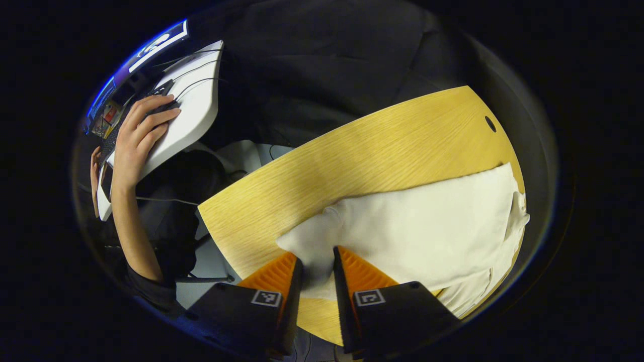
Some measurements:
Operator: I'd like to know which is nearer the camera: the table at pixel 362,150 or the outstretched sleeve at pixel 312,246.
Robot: outstretched sleeve
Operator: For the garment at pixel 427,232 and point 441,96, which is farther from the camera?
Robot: point 441,96
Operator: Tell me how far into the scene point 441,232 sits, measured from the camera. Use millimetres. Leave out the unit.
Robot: 144
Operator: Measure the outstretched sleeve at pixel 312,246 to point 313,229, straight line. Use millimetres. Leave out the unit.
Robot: 17
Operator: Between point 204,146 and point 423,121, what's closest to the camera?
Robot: point 423,121
